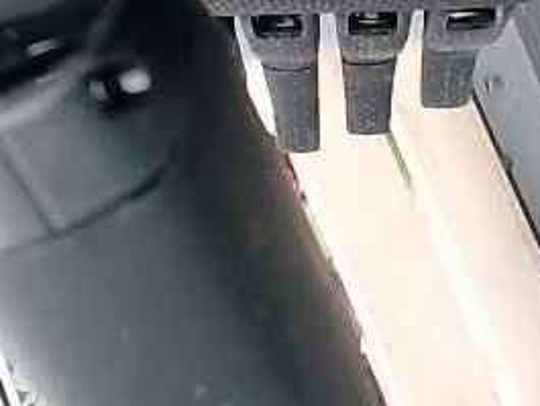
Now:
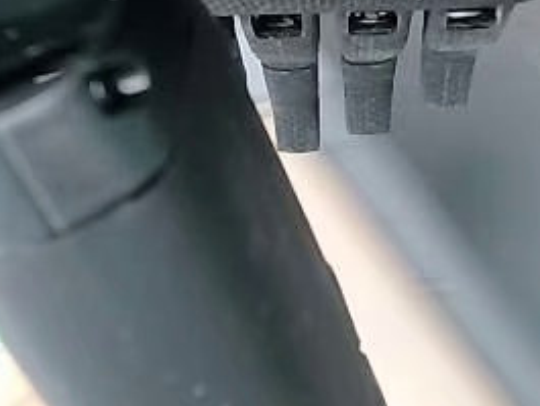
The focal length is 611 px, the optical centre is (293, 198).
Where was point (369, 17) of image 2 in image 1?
on the gripper
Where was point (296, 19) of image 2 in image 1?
on the gripper
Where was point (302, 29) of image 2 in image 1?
on the gripper
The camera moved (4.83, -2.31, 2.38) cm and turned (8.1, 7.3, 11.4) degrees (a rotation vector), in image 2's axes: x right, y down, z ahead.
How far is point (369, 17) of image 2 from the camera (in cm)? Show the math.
In image 1: it moves with the camera, so can't triangulate
Depth ~ 12.5 cm
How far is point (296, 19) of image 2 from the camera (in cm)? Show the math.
In image 1: it moves with the camera, so can't triangulate
Depth ~ 12.0 cm
